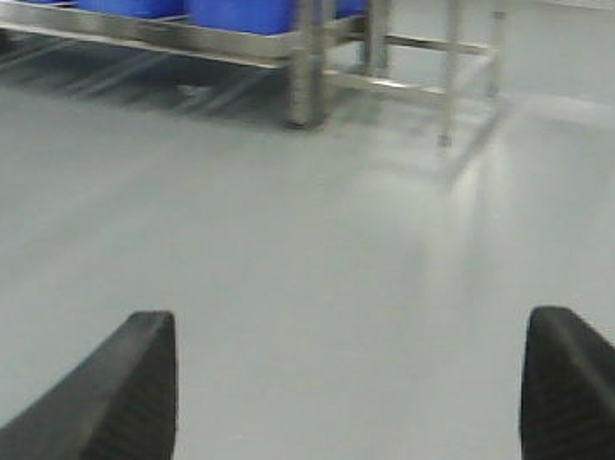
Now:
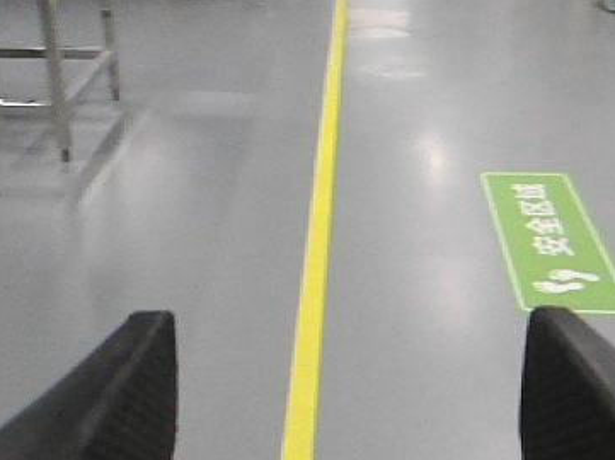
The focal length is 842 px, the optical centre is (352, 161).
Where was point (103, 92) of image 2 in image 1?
[481, 87]
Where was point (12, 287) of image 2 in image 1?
[393, 249]
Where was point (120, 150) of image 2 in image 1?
[492, 144]
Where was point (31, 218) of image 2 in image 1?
[411, 192]
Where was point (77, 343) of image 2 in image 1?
[447, 312]
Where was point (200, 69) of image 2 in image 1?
[573, 76]
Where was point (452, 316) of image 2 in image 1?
out of view
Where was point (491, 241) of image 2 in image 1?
out of view
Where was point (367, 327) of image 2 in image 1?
out of view
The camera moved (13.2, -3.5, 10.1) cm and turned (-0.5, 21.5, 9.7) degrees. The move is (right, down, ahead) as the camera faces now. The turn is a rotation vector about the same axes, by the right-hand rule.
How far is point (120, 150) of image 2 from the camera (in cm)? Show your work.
Match in image 1: (492, 144)
Lens distortion: small
Without the rotation = (492, 144) rotated by (0.5, -21.5, -9.7) degrees = (168, 140)
Shift in x = 168 − 120 = 48 px
Pixels from centre = 168 − 352 = -184 px
Depth = (focal length × move right − pixels from centre × move ahead) ÷ shift = (842 × 13.2 − (-184) × 10.1) ÷ 48 = (11114.4 − (-1858.4)) ÷ 48 = 12972.8 ÷ 48 = 270.3 cm
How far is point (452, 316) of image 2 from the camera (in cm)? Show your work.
Match in image 1: out of view, so can't triangulate
Depth ≈ 192.5 cm
